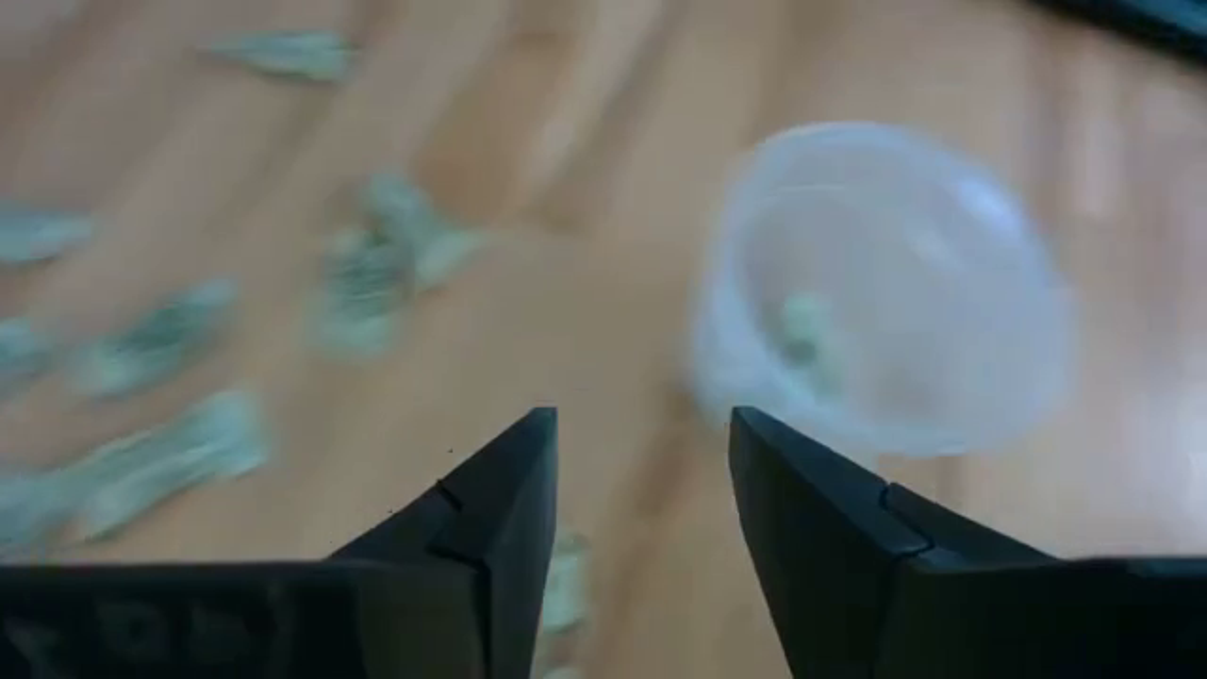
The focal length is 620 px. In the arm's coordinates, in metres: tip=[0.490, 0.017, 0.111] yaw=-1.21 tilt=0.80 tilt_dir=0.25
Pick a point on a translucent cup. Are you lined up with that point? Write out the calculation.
Translucent cup: pixel (887, 283)
Spot straight below the gripper: (593, 532)
Gap right in the picture ≈ 0.108 m
Gap up in the picture ≈ 0.087 m
Picture right, in the arm's axes = (cos(yaw), sin(yaw)) = (cos(-1.21), sin(-1.21)) = (0.353, -0.936)
Picture up, in the arm's axes = (-sin(yaw), cos(yaw)) = (0.936, 0.353)
Move = gap right × picture right + gap up × picture up = 0.108 × (0.353, -0.936) + 0.087 × (0.936, 0.353) = (0.120, -0.070) m
Goal = tip + move = (0.490, 0.017) + (0.120, -0.070) = (0.610, -0.053) m
Distance to move = √(0.120² + (-0.070)²) = 0.139 m
Lined up (within 0.02 m)? 0.139 ≥ 0.02, so no
